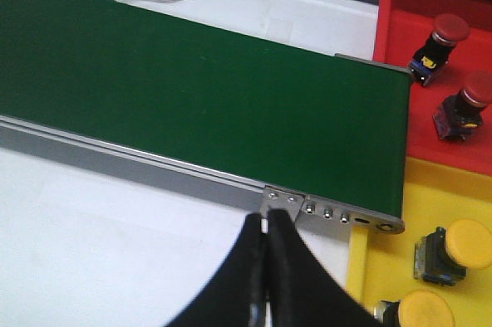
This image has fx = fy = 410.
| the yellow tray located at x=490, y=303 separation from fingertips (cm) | 33.1 |
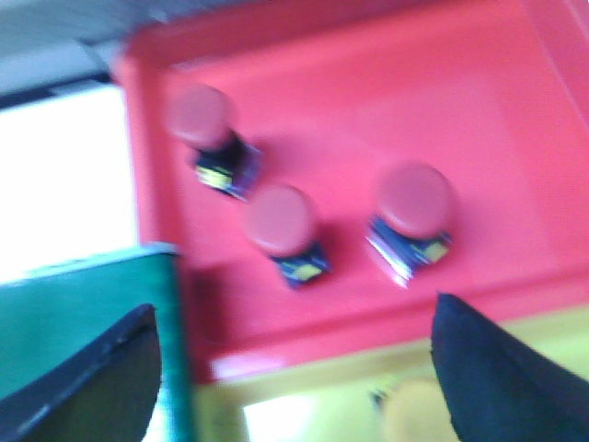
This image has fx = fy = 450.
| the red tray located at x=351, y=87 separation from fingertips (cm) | 25.5 |
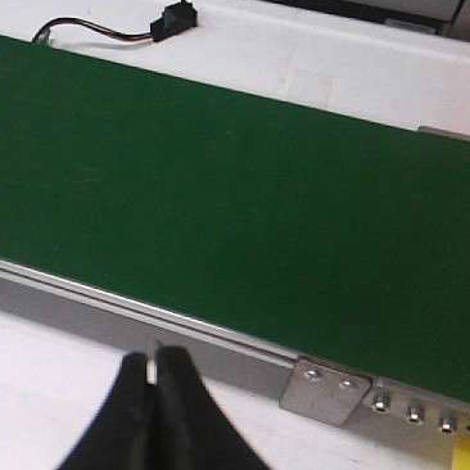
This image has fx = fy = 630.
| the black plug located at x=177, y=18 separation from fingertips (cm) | 43.1 |
